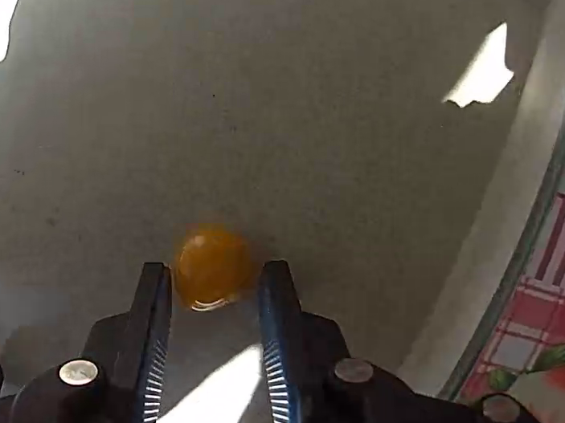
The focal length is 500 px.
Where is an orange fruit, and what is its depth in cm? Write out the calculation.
Location: (213, 264)
Edge pixels: (199, 227), (222, 303)
Span in the image = sqrt((222 - 199)^2 + (303 - 227)^2) = 79 px
Physical span: about 2.0 cm
Depth = focal length * physical span / span in the image = 500 * 2.0 / 79 = 12.7 cm
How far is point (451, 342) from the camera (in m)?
0.10
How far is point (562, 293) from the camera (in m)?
0.11
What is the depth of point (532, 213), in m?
0.09
